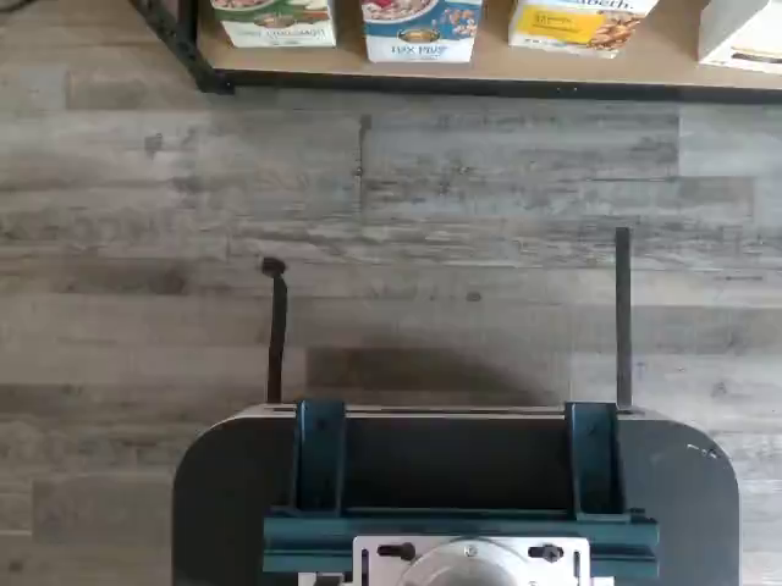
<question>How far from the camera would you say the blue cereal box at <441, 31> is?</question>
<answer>81.9 cm</answer>
